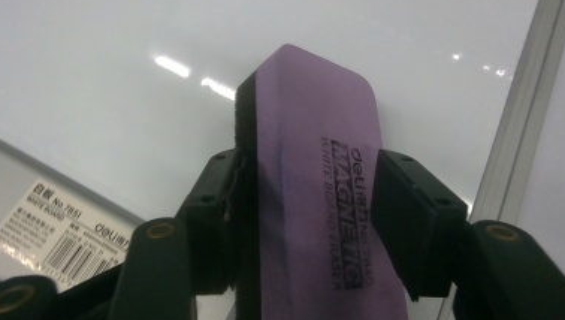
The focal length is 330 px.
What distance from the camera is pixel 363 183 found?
104 mm

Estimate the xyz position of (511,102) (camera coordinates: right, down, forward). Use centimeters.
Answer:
(11.1, -2.8, 15.7)

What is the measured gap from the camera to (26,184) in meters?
0.14

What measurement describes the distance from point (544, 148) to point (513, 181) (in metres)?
0.03

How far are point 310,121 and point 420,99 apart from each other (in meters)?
0.09

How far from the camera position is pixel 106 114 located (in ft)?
0.51

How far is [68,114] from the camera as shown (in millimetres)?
155

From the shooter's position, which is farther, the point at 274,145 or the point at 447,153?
the point at 447,153

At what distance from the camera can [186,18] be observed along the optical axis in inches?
6.78

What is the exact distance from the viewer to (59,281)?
0.12m

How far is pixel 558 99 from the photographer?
166mm

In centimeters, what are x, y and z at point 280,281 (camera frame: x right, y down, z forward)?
(-0.1, 3.0, 8.1)

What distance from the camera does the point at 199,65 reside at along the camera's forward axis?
163 mm

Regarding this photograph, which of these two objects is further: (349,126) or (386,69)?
(386,69)

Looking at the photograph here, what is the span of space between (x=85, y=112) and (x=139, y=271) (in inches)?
5.13

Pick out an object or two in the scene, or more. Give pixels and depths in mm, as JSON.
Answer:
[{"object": "barcode label", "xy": [65, 229], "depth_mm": 129}, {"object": "purple magnetic whiteboard eraser", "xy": [313, 165], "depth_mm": 94}]

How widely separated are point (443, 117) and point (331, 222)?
0.10 metres
